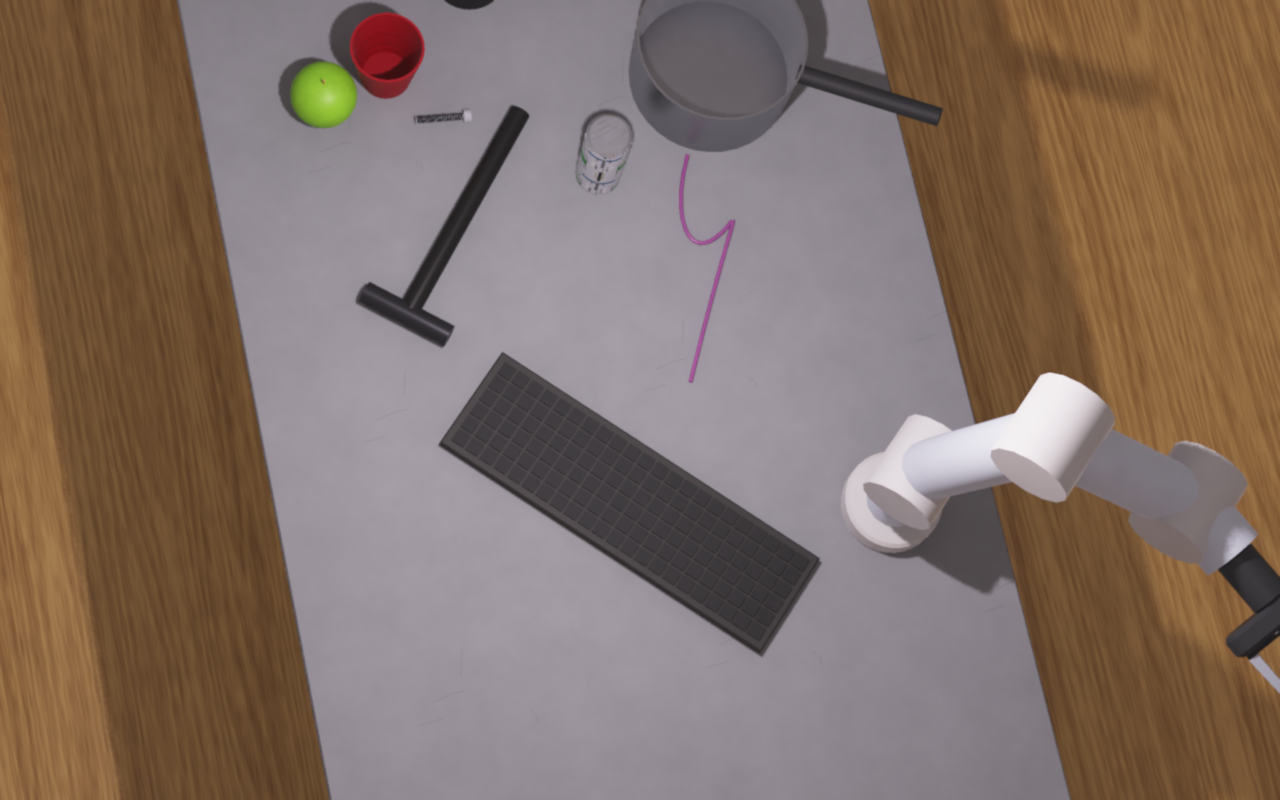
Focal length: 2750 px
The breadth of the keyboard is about 0.4 ft.
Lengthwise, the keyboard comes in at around 1.4 ft.
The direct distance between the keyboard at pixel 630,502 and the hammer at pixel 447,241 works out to 1.2 ft.
